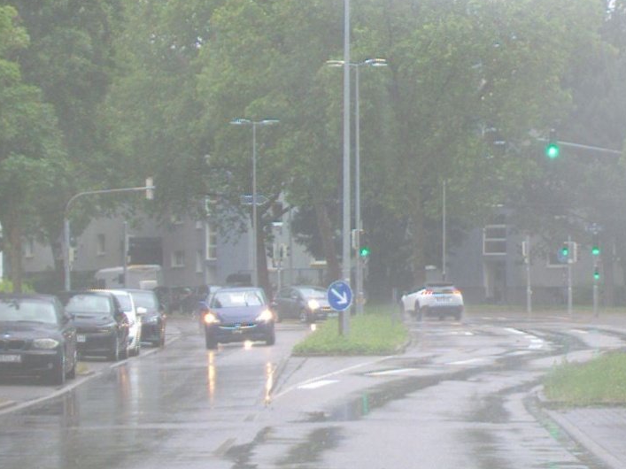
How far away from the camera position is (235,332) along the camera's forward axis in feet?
245

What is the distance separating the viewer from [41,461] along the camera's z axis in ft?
155

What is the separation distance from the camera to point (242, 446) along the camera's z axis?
90.0ft

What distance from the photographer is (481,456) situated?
85.6ft
